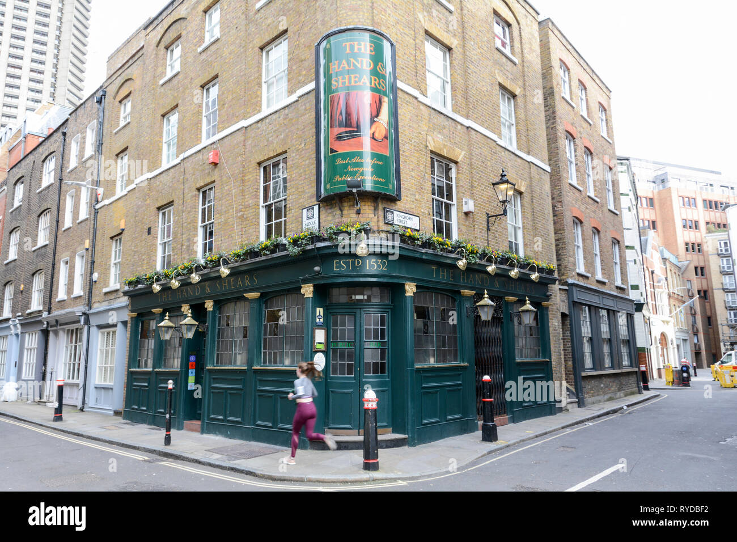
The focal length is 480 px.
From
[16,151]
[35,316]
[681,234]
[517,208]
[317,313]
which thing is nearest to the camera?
[317,313]

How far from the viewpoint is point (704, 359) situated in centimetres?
6253

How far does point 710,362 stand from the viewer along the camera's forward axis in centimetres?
6388

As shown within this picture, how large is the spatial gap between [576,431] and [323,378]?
21.5 feet

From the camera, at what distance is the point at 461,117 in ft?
42.0

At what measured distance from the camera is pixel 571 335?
1600cm

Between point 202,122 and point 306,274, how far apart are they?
7.36 meters

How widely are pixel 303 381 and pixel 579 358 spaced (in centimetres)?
1137

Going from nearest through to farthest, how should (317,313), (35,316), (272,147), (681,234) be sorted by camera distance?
1. (317,313)
2. (272,147)
3. (35,316)
4. (681,234)

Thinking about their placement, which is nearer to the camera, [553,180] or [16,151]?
[553,180]

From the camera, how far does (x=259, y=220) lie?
1203 centimetres

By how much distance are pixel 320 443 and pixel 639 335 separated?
23.6 meters

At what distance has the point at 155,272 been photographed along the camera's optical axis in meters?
14.5

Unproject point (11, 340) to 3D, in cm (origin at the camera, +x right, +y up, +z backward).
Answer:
(-1818, -354, -2469)

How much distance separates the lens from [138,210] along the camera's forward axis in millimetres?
16859

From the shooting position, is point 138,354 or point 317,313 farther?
point 138,354

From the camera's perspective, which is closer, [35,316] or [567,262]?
[567,262]

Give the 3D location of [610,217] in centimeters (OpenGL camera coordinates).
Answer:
(1048, 232, -2100)

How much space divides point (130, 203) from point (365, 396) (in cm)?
1371

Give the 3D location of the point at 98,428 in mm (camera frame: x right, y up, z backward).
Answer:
(-7424, -4339, -13320)

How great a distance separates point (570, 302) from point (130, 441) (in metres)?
13.5

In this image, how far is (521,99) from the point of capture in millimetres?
15586

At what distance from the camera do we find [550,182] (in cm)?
1723
